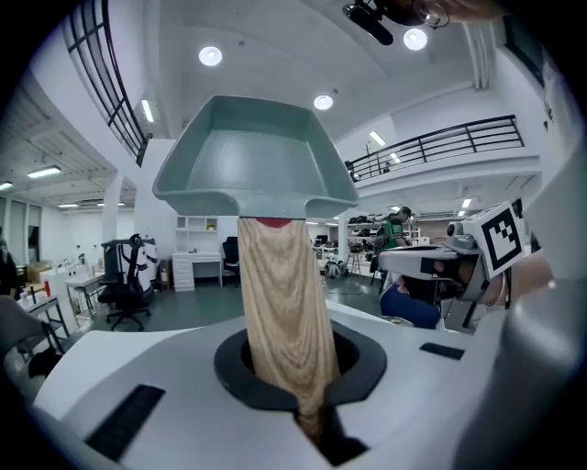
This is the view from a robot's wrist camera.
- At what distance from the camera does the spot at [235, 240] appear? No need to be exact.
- around 3.4 m
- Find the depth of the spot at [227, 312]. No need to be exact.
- around 1.9 m
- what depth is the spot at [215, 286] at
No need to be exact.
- around 2.8 m
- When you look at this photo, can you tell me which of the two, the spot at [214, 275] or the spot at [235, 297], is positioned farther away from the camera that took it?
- the spot at [214, 275]
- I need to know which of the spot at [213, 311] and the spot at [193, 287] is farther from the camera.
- the spot at [193, 287]
